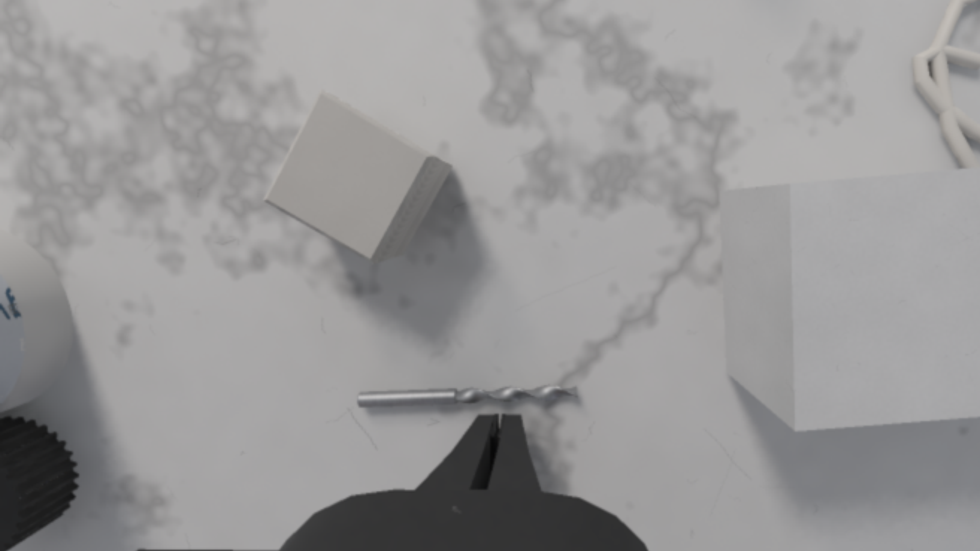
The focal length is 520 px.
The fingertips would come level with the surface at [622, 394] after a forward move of 0.6 centimeters.
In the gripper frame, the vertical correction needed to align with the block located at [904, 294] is 5.0 centimeters up.
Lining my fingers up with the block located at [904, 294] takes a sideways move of 9.0 centimeters to the right.
